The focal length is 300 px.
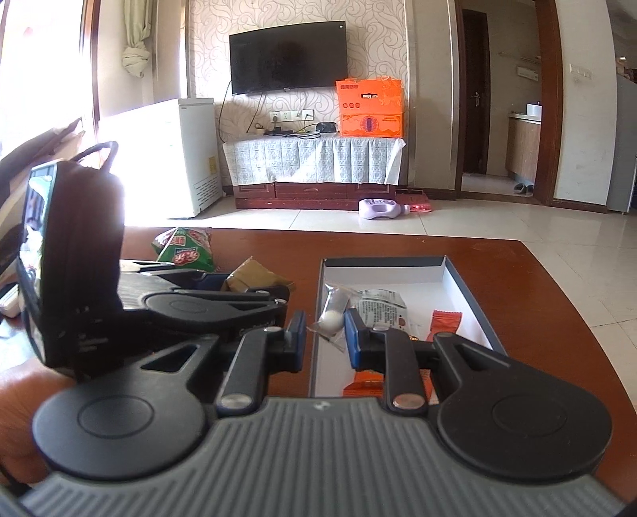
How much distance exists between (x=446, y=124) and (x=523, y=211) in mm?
938

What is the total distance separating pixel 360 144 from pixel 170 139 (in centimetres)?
129.4

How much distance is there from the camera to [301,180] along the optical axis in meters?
1.996

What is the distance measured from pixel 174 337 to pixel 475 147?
3835 millimetres

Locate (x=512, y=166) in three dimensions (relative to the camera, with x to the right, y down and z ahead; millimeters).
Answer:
(2265, -943, 2948)

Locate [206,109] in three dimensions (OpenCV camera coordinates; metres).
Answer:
(-0.919, -1.071, 2.053)

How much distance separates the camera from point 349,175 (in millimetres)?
1904

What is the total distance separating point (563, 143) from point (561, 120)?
211 millimetres

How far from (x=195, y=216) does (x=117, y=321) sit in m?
2.153

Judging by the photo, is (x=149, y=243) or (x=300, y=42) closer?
(x=149, y=243)

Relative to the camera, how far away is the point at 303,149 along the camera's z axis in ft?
6.182

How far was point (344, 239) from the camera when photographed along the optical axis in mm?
540

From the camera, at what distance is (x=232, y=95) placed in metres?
2.214

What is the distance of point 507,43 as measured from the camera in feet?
8.126

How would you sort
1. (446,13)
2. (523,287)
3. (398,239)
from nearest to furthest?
(523,287)
(398,239)
(446,13)

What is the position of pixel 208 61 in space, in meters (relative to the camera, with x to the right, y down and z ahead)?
(-1.000, -1.610, 2.100)

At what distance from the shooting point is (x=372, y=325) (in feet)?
0.919

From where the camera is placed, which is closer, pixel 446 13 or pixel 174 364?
pixel 174 364

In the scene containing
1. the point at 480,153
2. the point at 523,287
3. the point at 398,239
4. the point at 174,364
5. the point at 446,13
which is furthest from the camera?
the point at 480,153

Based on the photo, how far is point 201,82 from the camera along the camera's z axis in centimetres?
219.3

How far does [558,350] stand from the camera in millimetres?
248

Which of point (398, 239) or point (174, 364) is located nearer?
point (174, 364)

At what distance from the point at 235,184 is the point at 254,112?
2.201ft
